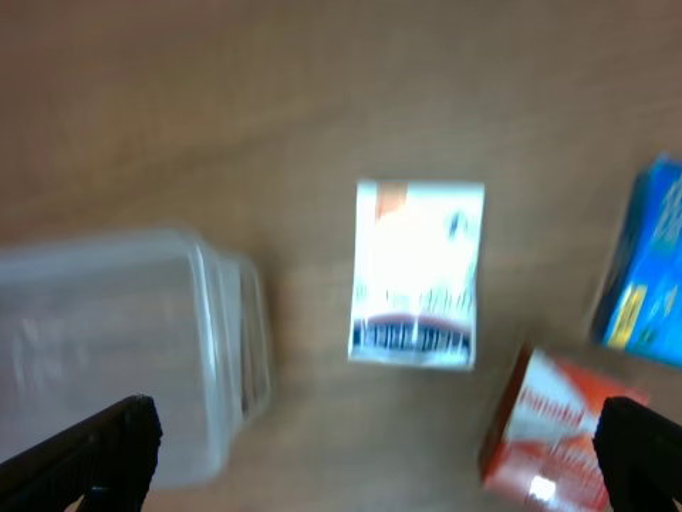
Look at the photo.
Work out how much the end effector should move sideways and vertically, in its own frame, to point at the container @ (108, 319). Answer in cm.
left 20.5 and down 12.2
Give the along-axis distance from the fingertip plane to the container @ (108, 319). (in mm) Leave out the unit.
229
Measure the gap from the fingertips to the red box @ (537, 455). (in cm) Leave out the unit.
22.1
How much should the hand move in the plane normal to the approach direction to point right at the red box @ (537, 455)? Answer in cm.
right 9.8 and down 15.1
